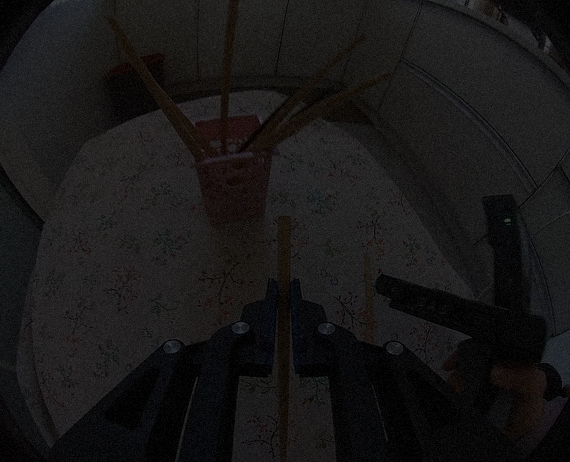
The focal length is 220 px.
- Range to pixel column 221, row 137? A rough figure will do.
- 8 in
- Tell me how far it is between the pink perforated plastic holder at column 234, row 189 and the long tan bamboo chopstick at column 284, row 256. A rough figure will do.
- 4 in
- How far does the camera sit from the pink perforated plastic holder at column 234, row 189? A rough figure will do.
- 8 in
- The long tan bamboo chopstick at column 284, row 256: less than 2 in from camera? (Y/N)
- N
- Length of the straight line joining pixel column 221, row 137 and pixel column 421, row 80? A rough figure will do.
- 33 in
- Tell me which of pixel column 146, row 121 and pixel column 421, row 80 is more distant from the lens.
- pixel column 421, row 80
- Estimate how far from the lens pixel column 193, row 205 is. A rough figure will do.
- 10 in
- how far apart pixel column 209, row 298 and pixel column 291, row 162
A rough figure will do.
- 9 in
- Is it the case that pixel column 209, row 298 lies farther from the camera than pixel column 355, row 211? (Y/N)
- N
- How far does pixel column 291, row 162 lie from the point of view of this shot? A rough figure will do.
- 13 in
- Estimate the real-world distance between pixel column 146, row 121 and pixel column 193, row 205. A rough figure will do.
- 10 in
